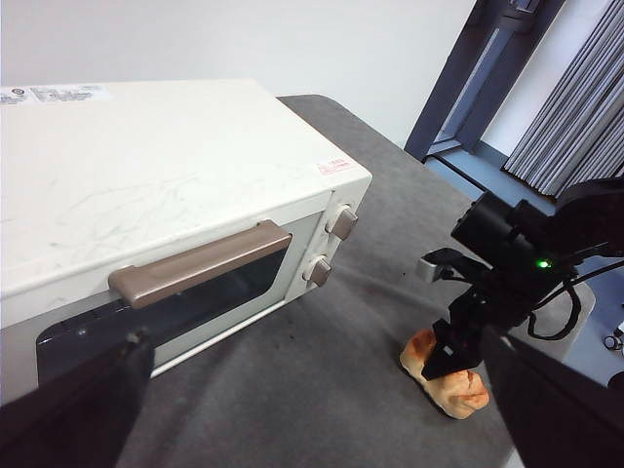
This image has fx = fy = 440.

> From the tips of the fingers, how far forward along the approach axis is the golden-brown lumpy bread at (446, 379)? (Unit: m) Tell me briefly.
Something like 0.303 meters.
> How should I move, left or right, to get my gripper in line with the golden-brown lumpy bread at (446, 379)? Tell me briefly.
Confirmed: right.
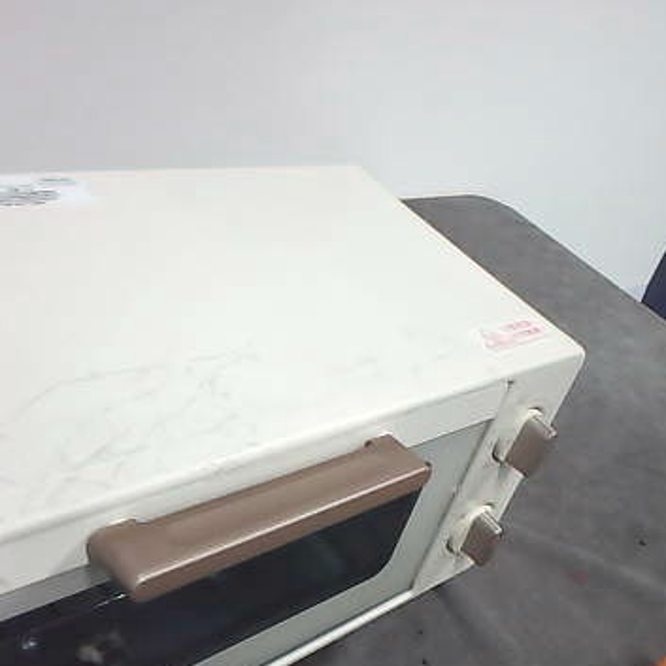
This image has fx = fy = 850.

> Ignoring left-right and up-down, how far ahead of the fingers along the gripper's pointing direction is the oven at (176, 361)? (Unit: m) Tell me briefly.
About 0.220 meters along the axis.
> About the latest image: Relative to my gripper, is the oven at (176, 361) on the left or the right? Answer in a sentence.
For the oven at (176, 361), it's left.
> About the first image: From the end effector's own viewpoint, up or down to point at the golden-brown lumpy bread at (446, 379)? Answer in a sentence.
Nudge it down.
